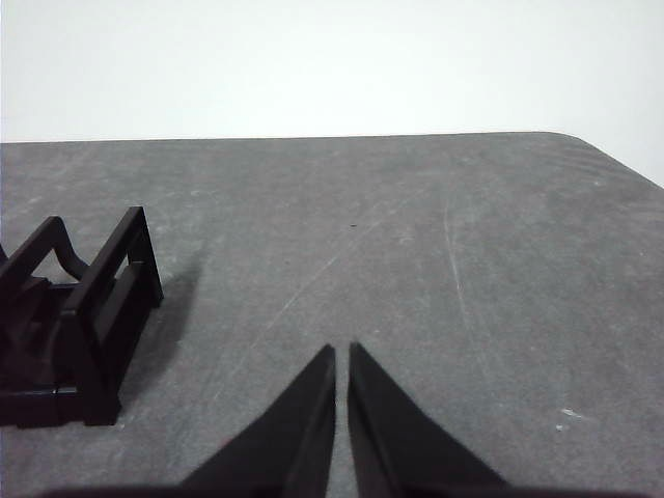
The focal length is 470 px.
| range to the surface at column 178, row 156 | 63.8cm. |
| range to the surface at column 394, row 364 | 30.3cm. |
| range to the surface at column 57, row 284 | 34.1cm. |
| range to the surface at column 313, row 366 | 10.6cm. |
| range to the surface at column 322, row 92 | 68.1cm. |
